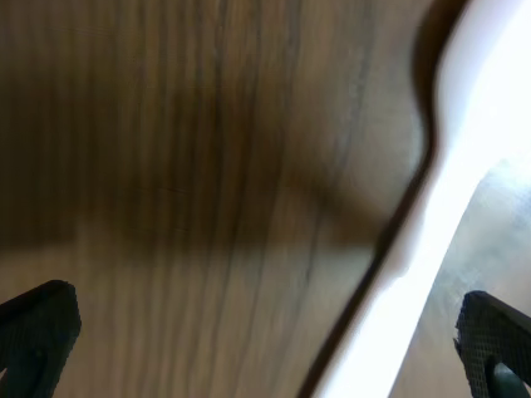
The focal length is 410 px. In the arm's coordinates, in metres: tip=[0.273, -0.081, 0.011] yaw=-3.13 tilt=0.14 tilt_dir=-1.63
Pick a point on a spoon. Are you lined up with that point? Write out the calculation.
Spoon: pixel (524, 44)
Going straight down, the gripper lands at: (263, 266)
Error right in the picture ≈ 0.063 m
Error up in the picture ≈ 0.062 m
Picture right, in the arm's axes = (cos(yaw), sin(yaw)) = (cos(-3.13), sin(-3.13)) = (-1.000, -0.012)
Picture up, in the arm's axes = (-sin(yaw), cos(yaw)) = (0.012, -1.000)
Move = error right × picture right + error up × picture up = 0.063 × (-1.000, -0.012) + 0.062 × (0.012, -1.000) = (-0.062, -0.063) m
New position = tip + move = (0.273, -0.081) + (-0.062, -0.063) = (0.211, -0.144) m
Distance to move = √((-0.062)² + (-0.063)²) = 0.088 m
Lined up (within 0.02 m)? 0.088 ≥ 0.02, so no
